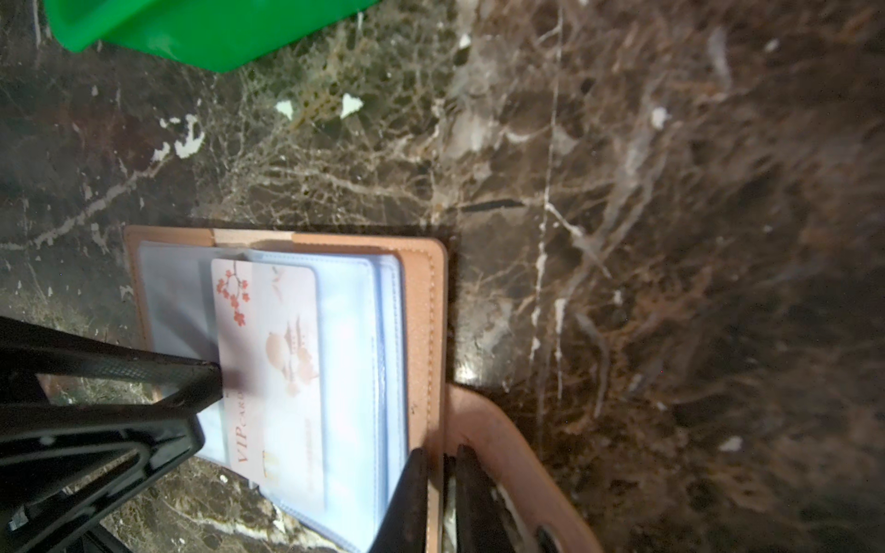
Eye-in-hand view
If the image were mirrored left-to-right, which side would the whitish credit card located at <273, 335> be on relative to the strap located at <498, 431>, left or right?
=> right
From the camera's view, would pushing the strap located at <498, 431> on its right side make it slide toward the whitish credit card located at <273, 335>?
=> yes
